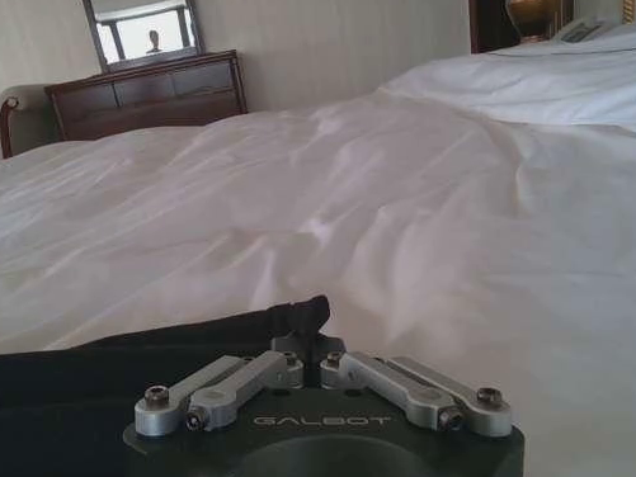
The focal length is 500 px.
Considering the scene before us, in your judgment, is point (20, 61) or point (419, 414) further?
point (20, 61)

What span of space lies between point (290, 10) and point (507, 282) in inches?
132.87

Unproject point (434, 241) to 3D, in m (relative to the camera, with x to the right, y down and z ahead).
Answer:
(0.076, 0.002, 0.332)

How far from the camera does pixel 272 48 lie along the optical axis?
333.1 centimetres

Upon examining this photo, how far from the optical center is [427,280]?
0.294 meters

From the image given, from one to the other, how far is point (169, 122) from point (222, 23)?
2.741 feet

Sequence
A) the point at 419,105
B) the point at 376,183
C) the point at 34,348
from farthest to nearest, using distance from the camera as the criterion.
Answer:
the point at 419,105 → the point at 376,183 → the point at 34,348

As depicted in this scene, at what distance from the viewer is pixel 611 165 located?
431 mm

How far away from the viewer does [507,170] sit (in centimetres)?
46.1

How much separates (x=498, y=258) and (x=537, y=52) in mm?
791

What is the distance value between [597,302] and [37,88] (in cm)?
319.7

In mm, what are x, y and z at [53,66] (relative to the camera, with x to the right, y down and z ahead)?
(-1781, -1164, 3207)

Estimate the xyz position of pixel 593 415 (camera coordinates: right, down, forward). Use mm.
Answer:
(101, 65, 191)

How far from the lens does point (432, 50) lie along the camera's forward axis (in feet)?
11.273

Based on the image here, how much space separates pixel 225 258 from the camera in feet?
1.312

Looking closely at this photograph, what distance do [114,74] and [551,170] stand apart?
9.542 ft

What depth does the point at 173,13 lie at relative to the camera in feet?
10.355

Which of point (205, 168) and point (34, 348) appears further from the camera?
point (205, 168)

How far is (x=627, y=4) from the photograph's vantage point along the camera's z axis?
195.6 centimetres

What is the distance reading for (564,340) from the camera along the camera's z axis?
229 millimetres

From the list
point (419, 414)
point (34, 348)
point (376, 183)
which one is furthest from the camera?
point (376, 183)

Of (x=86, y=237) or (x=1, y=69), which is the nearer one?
(x=86, y=237)

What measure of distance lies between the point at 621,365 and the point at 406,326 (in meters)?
0.093
